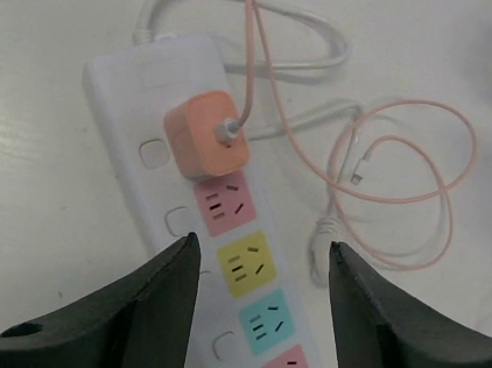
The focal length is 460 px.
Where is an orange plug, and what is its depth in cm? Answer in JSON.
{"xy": [191, 125], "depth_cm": 22.9}
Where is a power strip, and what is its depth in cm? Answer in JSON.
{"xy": [253, 348], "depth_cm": 29.2}
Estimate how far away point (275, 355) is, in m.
0.300
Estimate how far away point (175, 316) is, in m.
0.118
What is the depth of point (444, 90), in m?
0.437
